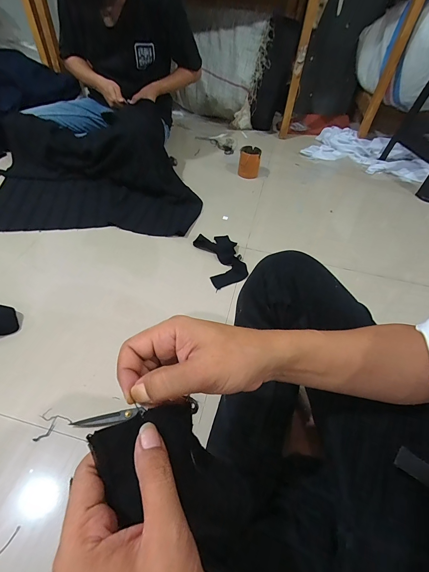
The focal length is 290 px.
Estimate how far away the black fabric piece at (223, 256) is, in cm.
83.4
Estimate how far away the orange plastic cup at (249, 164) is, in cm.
112.3
